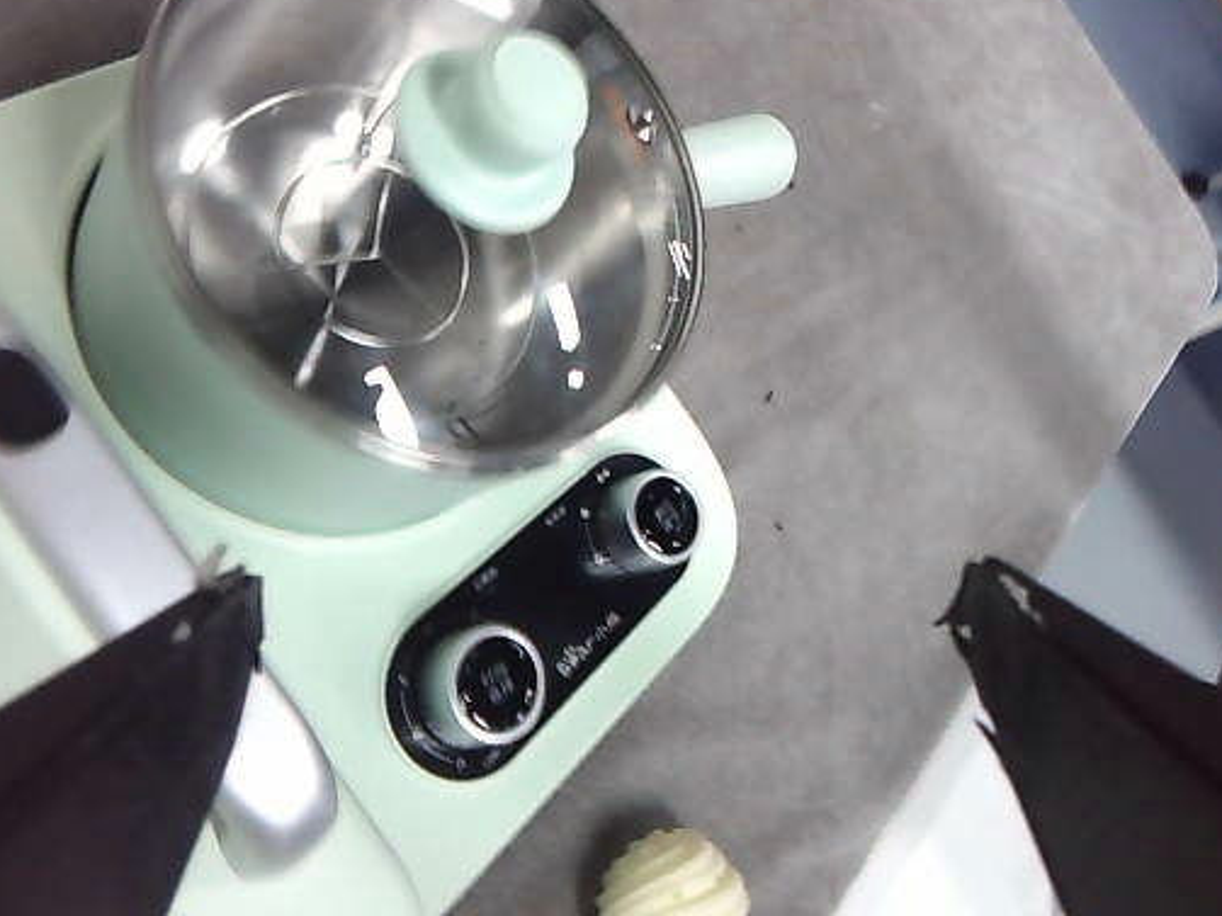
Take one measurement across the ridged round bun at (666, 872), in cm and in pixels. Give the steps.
True span ≈ 4.9 cm
Edges: (606, 872), (737, 872)
Span in the image = 737 - 606 = 131 px
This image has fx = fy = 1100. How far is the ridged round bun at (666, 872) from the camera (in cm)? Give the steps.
Distance from the camera = focal length * true span / span in the image = 1100 * 4.9 / 131 = 41.1 cm
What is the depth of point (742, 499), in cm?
49.5
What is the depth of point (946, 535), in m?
0.561
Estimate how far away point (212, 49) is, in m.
0.274
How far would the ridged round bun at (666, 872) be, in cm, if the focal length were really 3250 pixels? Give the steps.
Distance from the camera = focal length * true span / span in the image = 3250 * 4.9 / 131 = 121.6 cm
